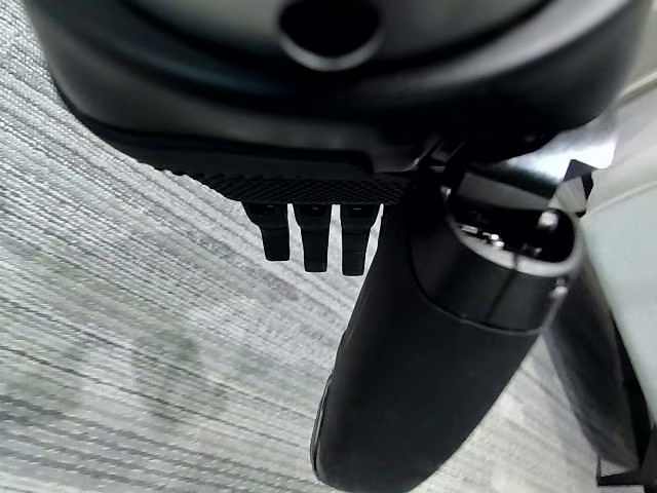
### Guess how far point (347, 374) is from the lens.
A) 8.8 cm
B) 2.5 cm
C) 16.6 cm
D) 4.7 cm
A

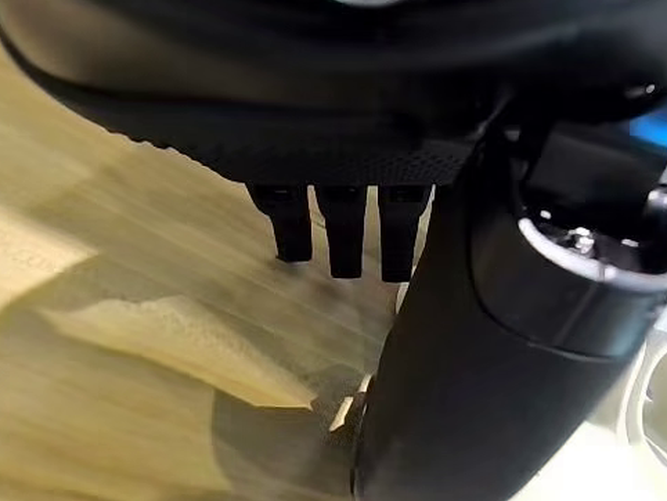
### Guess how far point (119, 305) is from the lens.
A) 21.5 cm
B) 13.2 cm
B

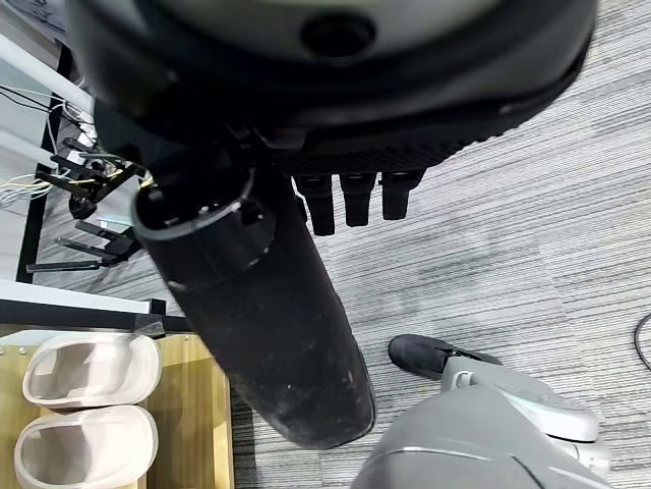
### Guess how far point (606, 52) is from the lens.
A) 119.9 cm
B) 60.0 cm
B

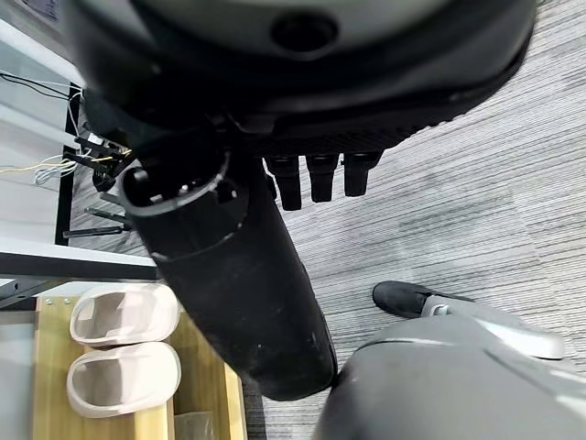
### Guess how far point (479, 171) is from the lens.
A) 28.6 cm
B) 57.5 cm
B

